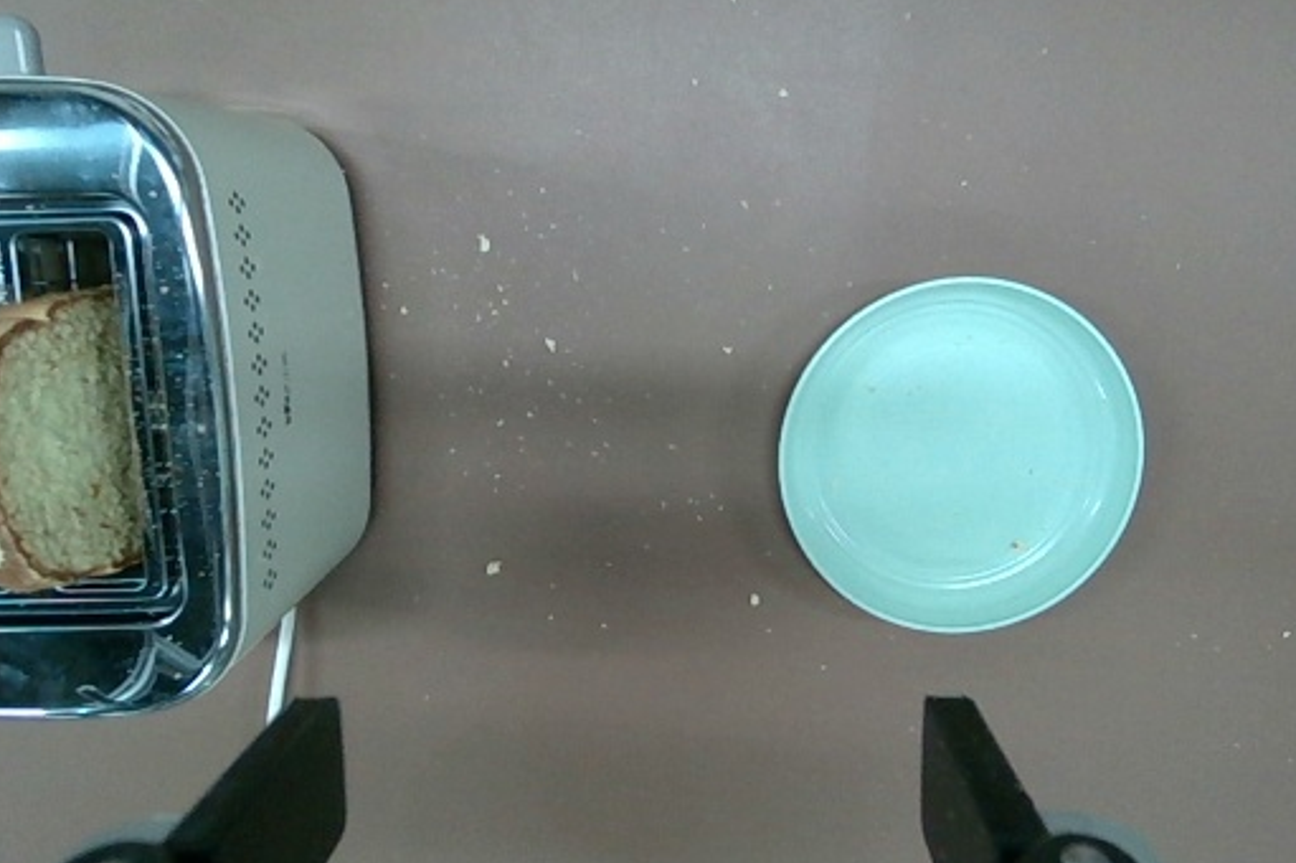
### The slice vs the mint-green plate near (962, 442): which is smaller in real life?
slice

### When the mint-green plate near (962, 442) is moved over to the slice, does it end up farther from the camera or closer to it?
closer

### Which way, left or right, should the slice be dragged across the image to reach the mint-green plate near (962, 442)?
right

